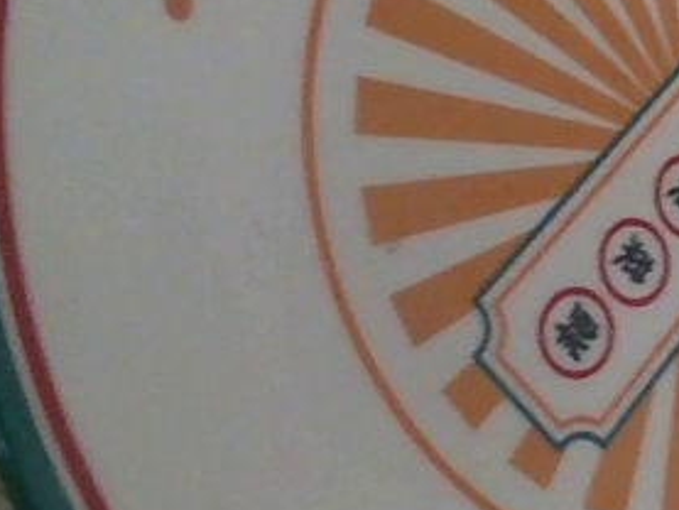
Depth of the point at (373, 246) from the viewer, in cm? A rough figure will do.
around 12 centimetres
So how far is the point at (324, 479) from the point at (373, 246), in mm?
around 28 millimetres
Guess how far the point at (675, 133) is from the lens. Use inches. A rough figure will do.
around 5 inches
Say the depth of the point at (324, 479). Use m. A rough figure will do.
around 0.11 metres
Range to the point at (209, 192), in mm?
around 106 millimetres
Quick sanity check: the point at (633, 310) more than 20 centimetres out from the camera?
no
